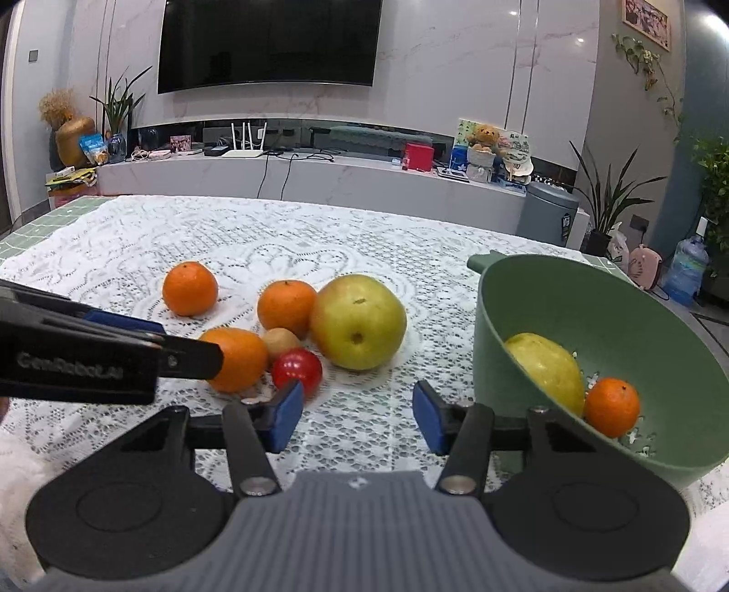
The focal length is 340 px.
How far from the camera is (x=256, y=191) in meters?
1.55

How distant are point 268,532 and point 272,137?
188.8 cm

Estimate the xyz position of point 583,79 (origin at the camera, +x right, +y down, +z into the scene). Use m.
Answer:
(1.236, -1.251, 1.255)

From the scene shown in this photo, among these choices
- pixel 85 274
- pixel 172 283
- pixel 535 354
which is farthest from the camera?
pixel 85 274

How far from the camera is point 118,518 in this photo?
0.119 ft

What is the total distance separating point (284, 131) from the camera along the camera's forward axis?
1632mm

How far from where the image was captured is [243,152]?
1558mm

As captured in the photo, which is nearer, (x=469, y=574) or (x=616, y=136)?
(x=469, y=574)

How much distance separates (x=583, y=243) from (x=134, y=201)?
199.3cm

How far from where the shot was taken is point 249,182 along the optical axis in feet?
5.02

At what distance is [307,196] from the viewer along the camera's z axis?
154.7 centimetres

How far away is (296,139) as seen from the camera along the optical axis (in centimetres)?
167.0

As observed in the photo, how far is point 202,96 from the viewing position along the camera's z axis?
152.1cm

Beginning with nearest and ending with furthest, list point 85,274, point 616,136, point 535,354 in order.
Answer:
point 535,354
point 85,274
point 616,136

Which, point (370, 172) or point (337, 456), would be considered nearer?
point (337, 456)

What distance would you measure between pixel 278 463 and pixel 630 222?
2420 millimetres

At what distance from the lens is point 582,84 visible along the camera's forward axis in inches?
50.13

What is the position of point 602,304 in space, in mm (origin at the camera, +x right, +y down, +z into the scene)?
(199, -1, 228)

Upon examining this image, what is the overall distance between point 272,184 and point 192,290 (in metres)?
1.43

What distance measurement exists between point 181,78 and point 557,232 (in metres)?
2.06

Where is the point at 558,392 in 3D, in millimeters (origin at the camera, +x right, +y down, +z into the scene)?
(100, 43, 147)

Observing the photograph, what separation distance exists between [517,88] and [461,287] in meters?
1.68
